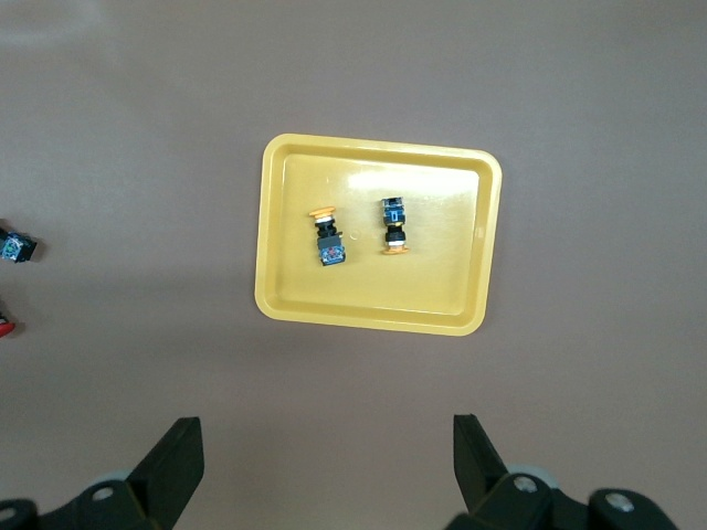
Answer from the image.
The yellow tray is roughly 32.9 cm across.
